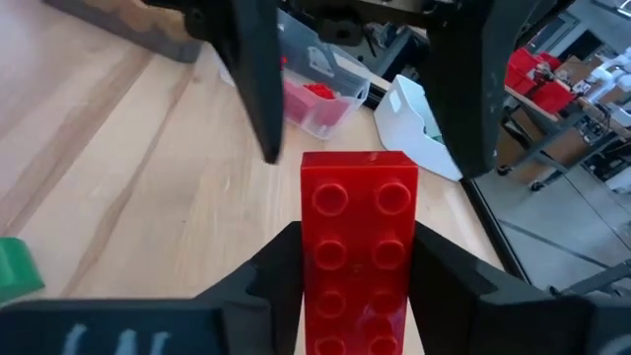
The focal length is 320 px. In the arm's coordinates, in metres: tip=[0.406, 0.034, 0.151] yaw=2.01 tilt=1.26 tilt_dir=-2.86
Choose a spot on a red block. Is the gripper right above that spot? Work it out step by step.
Red block: pixel (358, 183)
Spot straight below the gripper: (348, 234)
Gap right in the image: about -0.012 m (measured in the arm's xy plane; from this camera angle, the point appears right of the landing spot)
Gap up in the image: about -0.007 m (measured in the arm's xy plane; from this camera angle, the point appears above the landing spot)
Image right, in the arm's axes = (cos(yaw), sin(yaw)) = (cos(2.01), sin(2.01)) = (-0.425, 0.905)
Image up, in the arm's axes = (-sin(yaw), cos(yaw)) = (-0.905, -0.425)
Move = gap right * image right + gap up * image up = -0.012 * (-0.425, 0.905) + (-0.007) * (-0.905, -0.425) = (0.011, -0.008) m
Target = tip + move = (0.406, 0.034) + (0.011, -0.008) = (0.417, 0.026) m
Distance to move = sqrt(0.011^2 + (-0.008)^2) = 0.014 m
Lined up (within 0.02 m)? 0.014 < 0.02, so yes
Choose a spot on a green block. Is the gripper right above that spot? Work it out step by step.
Green block: pixel (21, 280)
Spot straight below the gripper: (348, 234)
Gap right in the image: about -0.120 m
Gap up in the image: about 0.020 m (measured in the arm's xy plane; from this camera angle, the point appears below the landing spot)
Image right, in the arm's axes = (cos(yaw), sin(yaw)) = (cos(2.01), sin(2.01)) = (-0.425, 0.905)
Image up, in the arm's axes = (-sin(yaw), cos(yaw)) = (-0.905, -0.425)
Move = gap right * image right + gap up * image up = -0.120 * (-0.425, 0.905) + 0.020 * (-0.905, -0.425) = (0.033, -0.117) m
Target = tip + move = (0.406, 0.034) + (0.033, -0.117) = (0.439, -0.083) m
Distance to move = sqrt(0.033^2 + (-0.117)^2) = 0.122 m
Lined up (within 0.02 m)? 0.122 >= 0.02, so no
